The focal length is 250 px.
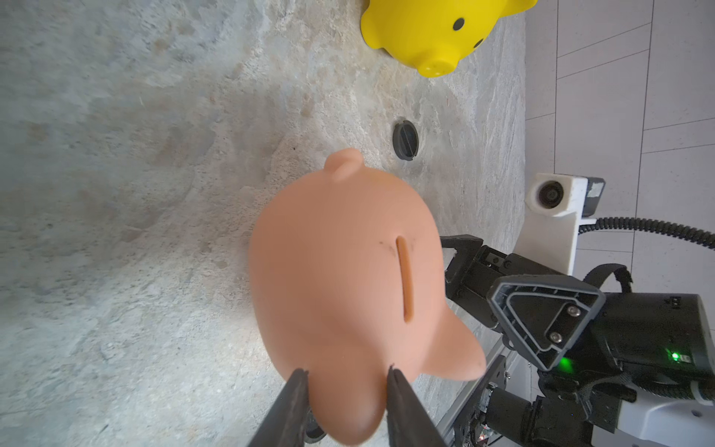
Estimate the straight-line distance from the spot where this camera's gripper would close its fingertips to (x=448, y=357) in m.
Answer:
0.048

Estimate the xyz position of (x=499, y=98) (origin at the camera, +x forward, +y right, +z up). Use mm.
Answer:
(427, 262, 219)

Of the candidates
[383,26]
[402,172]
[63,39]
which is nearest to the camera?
[63,39]

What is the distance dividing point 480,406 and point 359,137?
45.3cm

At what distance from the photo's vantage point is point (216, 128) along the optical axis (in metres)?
0.148

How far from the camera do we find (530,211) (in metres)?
0.245

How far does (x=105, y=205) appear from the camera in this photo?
119mm

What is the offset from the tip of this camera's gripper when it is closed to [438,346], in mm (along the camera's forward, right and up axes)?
(16, 41, 4)

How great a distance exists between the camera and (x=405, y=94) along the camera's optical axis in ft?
0.855

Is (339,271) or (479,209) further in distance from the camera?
(479,209)

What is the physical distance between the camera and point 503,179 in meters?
0.462

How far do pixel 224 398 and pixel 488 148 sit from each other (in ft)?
1.503

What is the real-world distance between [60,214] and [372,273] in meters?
0.138

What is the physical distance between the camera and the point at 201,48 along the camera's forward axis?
5.56 inches

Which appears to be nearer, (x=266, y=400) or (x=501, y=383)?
(x=266, y=400)

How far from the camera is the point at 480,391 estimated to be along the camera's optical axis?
41.7 cm

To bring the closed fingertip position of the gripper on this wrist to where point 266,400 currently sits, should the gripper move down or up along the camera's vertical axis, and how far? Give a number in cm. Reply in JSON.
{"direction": "down", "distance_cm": 5.8}

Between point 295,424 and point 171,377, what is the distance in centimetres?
10.9

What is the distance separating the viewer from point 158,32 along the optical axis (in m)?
0.129

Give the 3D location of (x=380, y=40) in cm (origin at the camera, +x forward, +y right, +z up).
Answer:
(21.3, 2.9, 15.6)

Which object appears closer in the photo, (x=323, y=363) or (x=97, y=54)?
(x=323, y=363)

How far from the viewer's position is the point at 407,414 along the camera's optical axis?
0.222 ft

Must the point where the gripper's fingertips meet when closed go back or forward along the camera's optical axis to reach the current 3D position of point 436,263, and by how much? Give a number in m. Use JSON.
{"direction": "forward", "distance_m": 0.020}

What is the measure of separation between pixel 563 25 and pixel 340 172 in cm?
69.6

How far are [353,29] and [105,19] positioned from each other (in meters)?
0.165

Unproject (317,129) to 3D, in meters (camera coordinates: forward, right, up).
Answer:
(0.193, -0.023, 0.076)

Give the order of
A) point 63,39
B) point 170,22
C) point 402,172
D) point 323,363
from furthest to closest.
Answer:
1. point 402,172
2. point 170,22
3. point 63,39
4. point 323,363
